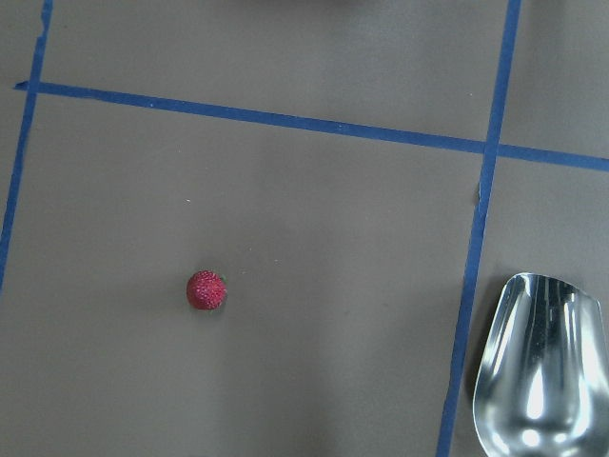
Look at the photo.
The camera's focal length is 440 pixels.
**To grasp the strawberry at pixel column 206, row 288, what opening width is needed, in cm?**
Just about 3.0 centimeters.

